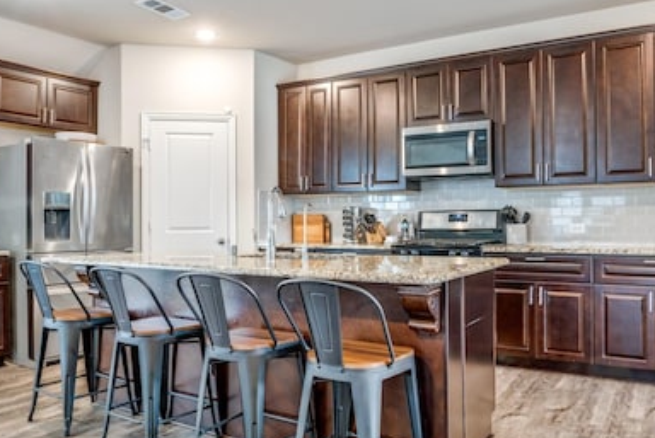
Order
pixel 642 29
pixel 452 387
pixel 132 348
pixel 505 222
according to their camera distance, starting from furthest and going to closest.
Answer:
pixel 505 222 > pixel 642 29 > pixel 132 348 > pixel 452 387

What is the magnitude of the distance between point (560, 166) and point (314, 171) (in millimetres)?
2200

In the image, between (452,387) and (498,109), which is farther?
(498,109)

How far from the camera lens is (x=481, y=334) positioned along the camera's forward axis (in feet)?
9.24

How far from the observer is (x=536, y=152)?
4527 mm

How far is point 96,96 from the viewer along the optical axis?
5427mm

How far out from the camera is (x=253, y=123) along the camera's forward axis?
215 inches

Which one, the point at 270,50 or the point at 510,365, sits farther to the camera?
the point at 270,50

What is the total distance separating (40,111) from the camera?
5.01m

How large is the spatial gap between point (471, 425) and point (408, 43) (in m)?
3.74

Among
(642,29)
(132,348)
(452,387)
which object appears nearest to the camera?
(452,387)

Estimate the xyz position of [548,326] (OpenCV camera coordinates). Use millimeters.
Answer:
(1584, 771, 4211)

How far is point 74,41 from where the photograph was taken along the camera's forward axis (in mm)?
5142

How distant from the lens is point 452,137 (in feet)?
15.8

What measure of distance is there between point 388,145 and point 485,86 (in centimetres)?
97

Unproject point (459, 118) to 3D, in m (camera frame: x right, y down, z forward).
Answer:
(1.09, -0.83, 4.86)

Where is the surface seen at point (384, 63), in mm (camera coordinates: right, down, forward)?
(543, -1468, 5590)

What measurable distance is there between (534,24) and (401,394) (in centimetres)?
356

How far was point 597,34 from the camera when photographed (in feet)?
14.1

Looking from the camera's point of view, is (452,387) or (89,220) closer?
(452,387)

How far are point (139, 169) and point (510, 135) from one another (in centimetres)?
316

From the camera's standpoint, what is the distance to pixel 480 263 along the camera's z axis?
2.75 meters

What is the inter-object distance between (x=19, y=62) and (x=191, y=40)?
4.75ft
